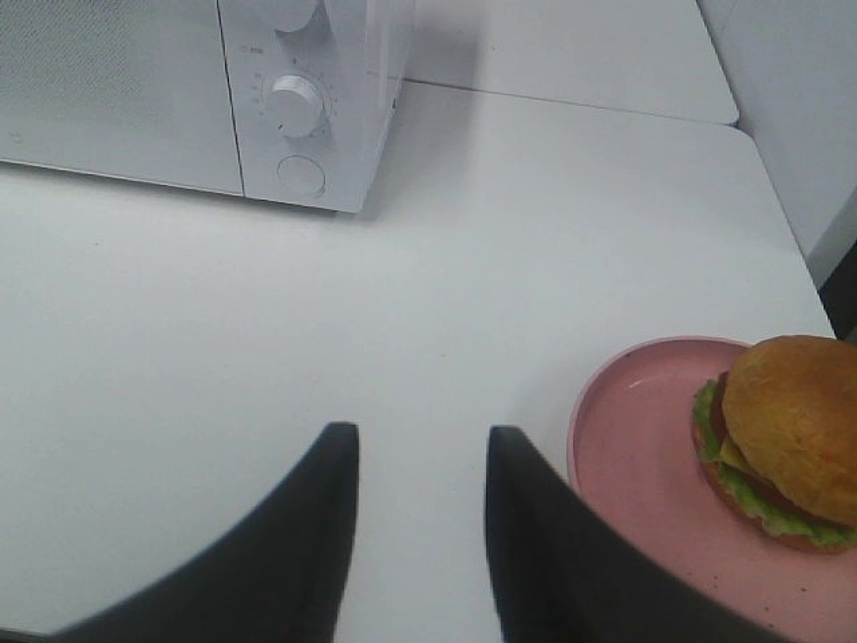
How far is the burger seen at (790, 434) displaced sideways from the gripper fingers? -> 176 mm to the right.
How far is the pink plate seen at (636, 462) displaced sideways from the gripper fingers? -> 125 mm to the right.
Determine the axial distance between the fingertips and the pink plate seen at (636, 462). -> 226 mm.
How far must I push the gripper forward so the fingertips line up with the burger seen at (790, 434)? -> 173 mm.
